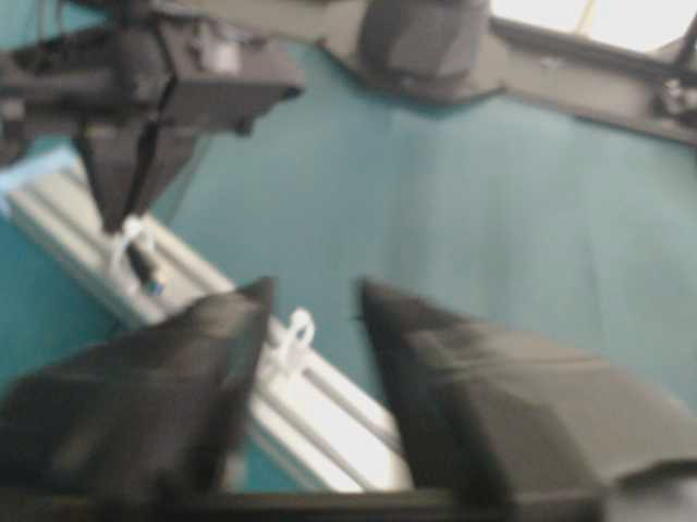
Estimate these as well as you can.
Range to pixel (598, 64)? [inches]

Close to 32.7 inches.

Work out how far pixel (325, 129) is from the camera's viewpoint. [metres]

About 0.630 metres from the camera.

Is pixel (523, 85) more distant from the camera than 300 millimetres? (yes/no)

Yes.

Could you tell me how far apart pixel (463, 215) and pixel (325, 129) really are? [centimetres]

~14.8 centimetres

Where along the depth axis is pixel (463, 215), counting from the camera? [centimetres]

Pixel (463, 215) sits about 57.5 centimetres away.

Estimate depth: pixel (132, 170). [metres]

Pixel (132, 170) sits about 0.395 metres away.

